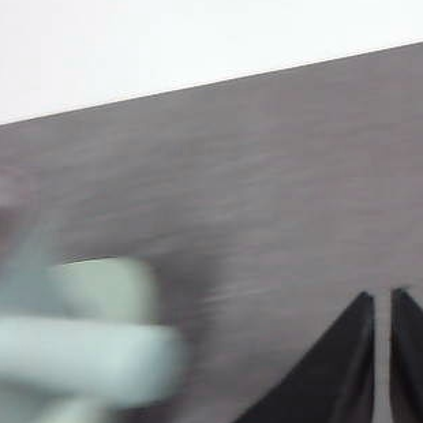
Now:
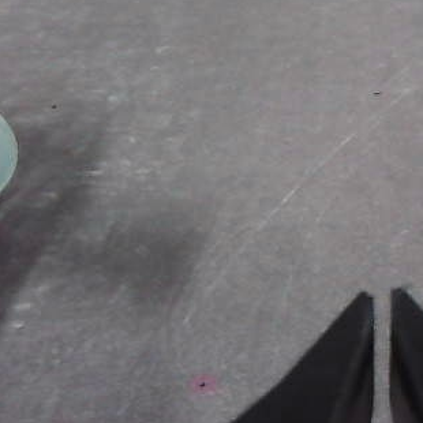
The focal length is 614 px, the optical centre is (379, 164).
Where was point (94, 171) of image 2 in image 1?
[211, 297]
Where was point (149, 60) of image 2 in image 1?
[240, 174]
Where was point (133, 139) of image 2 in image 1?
[237, 260]
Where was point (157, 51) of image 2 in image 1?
[245, 162]
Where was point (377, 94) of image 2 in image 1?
out of view
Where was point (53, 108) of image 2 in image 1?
[170, 236]
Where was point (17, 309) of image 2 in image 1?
out of view
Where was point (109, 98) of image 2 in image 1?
[213, 220]
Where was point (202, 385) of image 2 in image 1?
out of view
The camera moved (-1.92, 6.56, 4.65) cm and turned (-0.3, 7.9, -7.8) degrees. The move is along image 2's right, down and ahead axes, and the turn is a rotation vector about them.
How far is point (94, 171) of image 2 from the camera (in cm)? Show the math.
Same point in image 1: (211, 297)
Lens distortion: small
Corrected for the turn = (211, 297) rotated by (0.3, -7.9, 7.8) degrees = (99, 269)
Parallax in y = 269 - 171 = 98 px
Pixels from centre = 269 - 164 = 105 px
Depth = (focal length * move down - pixels from centre * move ahead) / parallax = (614 * 6.56 - 105 * 4.65) / 98 = (4027.84 - 488.25) / 98 = 3539.59 / 98 = 36.1 cm
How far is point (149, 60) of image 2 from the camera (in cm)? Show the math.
Same point in image 1: (240, 174)
Lens distortion: small
Corrected for the turn = (240, 174) rotated by (0.3, -7.9, 7.8) degrees = (148, 145)
Parallax in y = 145 - 60 = 85 px
Pixels from centre = 145 - 164 = -19 px
Depth = (focal length * move down - pixels from centre * move ahead) / parallax = (614 * 6.56 - (-19) * 4.65) / 85 = (4027.84 - (-88.35)) / 85 = 4116.19 / 85 = 48.4 cm
